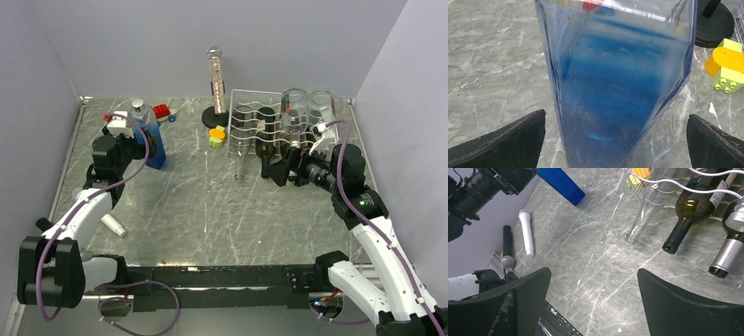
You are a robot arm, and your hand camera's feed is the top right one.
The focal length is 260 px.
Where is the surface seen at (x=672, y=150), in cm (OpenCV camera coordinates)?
(10.4, 9.0, 33.4)

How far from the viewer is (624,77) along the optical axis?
4.08 inches

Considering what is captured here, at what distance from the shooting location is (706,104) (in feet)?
1.213

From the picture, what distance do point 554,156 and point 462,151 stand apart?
24.2 cm

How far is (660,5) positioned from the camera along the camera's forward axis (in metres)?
0.076

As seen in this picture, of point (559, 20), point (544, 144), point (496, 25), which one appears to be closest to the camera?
point (559, 20)

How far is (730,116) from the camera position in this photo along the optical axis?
363 millimetres

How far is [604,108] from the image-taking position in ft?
0.427

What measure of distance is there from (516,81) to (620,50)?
0.304 metres

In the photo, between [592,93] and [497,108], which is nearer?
[592,93]

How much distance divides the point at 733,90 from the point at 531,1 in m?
0.361

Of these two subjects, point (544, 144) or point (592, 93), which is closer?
point (592, 93)

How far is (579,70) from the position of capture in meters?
0.105

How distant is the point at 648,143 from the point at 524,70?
20.2 cm

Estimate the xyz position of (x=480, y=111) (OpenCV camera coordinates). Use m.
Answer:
(-0.147, 0.036, 0.346)

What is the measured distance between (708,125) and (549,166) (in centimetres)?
24.2

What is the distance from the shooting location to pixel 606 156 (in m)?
0.219

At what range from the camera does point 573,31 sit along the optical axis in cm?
8.6

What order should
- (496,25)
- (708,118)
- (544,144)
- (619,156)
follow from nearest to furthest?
(619,156) < (544,144) < (708,118) < (496,25)

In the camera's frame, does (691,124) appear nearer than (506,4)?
Yes

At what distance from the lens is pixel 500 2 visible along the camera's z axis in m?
0.436

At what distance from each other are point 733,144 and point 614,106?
5.7cm

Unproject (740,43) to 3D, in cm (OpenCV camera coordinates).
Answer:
(23.4, -6.5, 38.7)
